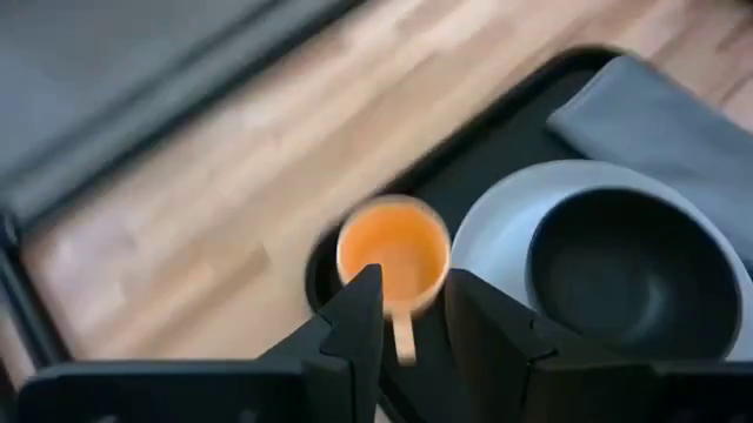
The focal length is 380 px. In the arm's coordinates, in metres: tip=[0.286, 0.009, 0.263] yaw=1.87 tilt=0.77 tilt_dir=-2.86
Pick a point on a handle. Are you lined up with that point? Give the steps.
Handle: pixel (401, 319)
Going straight down, the gripper lands at: (391, 343)
Error right in the image: about 0.008 m
Error up in the image: about 0.018 m
Image right, in the arm's axes = (cos(yaw), sin(yaw)) = (cos(1.87), sin(1.87)) = (-0.295, 0.956)
Image up, in the arm's axes = (-sin(yaw), cos(yaw)) = (-0.956, -0.295)
Move = error right * image right + error up * image up = 0.008 * (-0.295, 0.956) + 0.018 * (-0.956, -0.295) = (-0.020, 0.002) m
New position = tip + move = (0.286, 0.009) + (-0.020, 0.002) = (0.266, 0.011) m
Distance to move = sqrt((-0.020)^2 + 0.002^2) = 0.02010 m
Lined up (within 0.02 m)? 0.02010 >= 0.02, so no
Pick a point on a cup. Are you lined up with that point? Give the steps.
Cup: pixel (393, 233)
Going straight down, the gripper lands at: (391, 343)
Error right in the image: about 0.003 m
Error up in the image: about 0.095 m
Image right, in the arm's axes = (cos(yaw), sin(yaw)) = (cos(1.87), sin(1.87)) = (-0.295, 0.956)
Image up, in the arm's axes = (-sin(yaw), cos(yaw)) = (-0.956, -0.295)
Move = error right * image right + error up * image up = 0.003 * (-0.295, 0.956) + 0.095 * (-0.956, -0.295) = (-0.092, -0.025) m
New position = tip + move = (0.286, 0.009) + (-0.092, -0.025) = (0.194, -0.016) m
Distance to move = sqrt((-0.092)^2 + (-0.025)^2) = 0.095 m
Lined up (within 0.02 m)? 0.095 >= 0.02, so no
